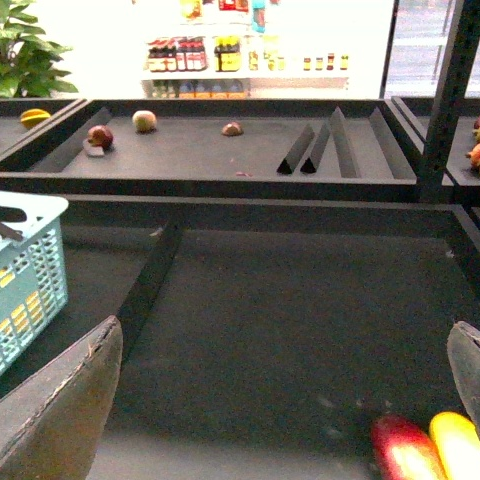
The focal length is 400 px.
Seen from my wrist camera, is the red mango at pixel (x=402, y=446) above or below my line, and how far? Reply in plain English.
=> In the tool frame, the up-or-down offset from the tool line to the red mango at pixel (x=402, y=446) is 334 mm down.
Would the red mango at pixel (x=402, y=446) remain out ahead of the end effector after it moves 300 mm forward? Return a boolean.
=> false
Does the end effector have to travel left to line up with the red mango at pixel (x=402, y=446)? Return a boolean.
=> false
